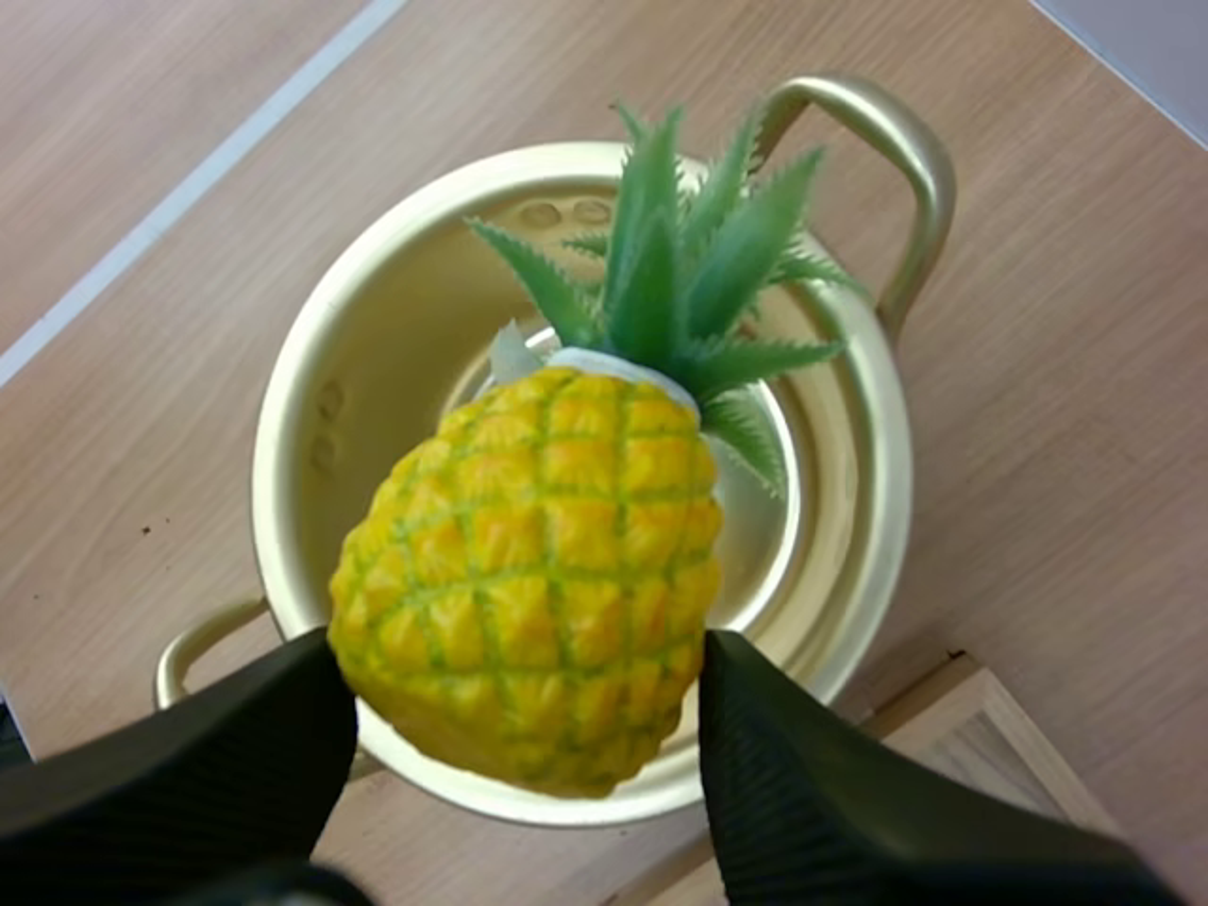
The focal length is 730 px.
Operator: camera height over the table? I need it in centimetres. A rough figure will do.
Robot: It's 24cm up.
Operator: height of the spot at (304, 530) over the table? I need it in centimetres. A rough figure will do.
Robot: It's 6cm up.
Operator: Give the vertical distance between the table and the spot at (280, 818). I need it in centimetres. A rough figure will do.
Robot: Its height is 14cm.
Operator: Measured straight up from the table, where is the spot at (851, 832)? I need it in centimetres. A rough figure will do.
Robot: It's 17cm up.
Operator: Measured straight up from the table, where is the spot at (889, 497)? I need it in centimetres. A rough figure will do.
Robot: It's 7cm up.
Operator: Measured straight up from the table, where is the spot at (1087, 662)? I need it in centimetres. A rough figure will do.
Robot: Its height is 0cm.
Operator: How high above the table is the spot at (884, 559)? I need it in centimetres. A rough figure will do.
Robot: Its height is 7cm.
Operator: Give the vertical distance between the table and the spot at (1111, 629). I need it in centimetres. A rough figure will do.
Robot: It's 0cm up.
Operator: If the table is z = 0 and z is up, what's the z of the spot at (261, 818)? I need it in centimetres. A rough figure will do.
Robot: It's 15cm up.
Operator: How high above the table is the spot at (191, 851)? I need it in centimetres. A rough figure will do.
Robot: Its height is 16cm.
